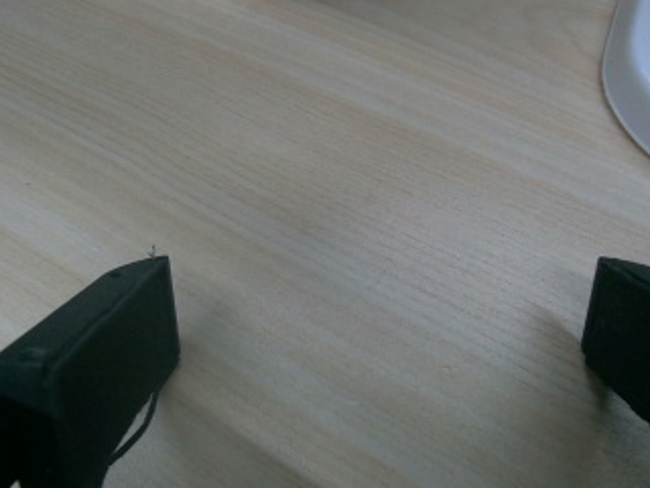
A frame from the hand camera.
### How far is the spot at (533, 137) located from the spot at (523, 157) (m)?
0.008m.

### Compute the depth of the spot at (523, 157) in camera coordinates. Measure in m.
0.120m.

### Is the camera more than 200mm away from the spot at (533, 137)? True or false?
False.

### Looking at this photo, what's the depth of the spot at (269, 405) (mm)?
92mm.

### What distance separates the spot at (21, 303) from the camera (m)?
0.104m.

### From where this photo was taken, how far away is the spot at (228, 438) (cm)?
9.0cm.

